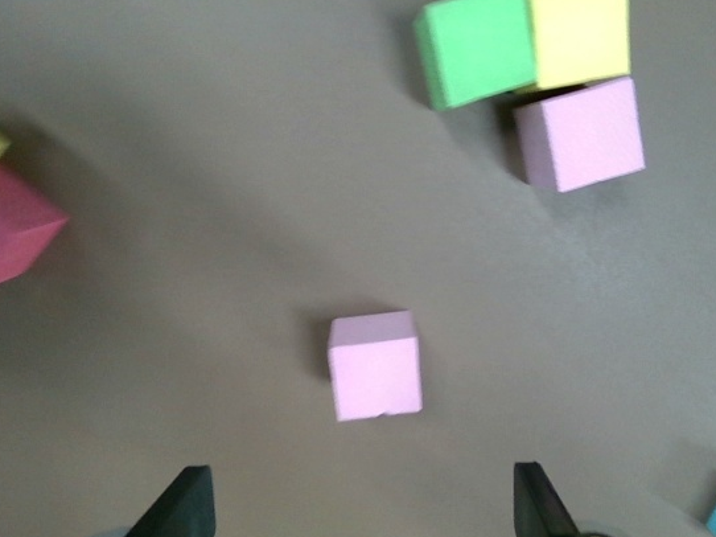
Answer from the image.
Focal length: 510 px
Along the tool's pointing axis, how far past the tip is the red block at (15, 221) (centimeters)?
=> Approximately 17.9 centimeters.
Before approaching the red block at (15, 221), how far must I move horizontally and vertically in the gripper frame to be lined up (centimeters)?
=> To line the gripper up with the red block at (15, 221) in its own frame, it should move 23.7 centimeters to the left and 8.0 centimeters up.
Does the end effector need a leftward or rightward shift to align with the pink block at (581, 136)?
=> I'd say right.
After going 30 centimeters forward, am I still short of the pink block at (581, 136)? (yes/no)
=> No
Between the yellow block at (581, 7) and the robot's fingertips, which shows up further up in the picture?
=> The yellow block at (581, 7) is further up in the picture.
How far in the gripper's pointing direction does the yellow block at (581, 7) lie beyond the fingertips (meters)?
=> Around 0.172 meters to go.
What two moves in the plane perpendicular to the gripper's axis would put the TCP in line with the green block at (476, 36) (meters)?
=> Go 0.060 meters to the right and 0.192 meters up.
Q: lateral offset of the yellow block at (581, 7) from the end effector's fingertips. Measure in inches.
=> That's 4.9 inches to the right.
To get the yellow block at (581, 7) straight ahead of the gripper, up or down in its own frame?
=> It's up in the gripper's frame.
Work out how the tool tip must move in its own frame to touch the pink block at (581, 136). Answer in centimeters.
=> Using the gripper's own axes, the move from the fingertips to the pink block at (581, 136) is 13.2 centimeters to the right, 13.5 centimeters up and 18.2 centimeters forward.
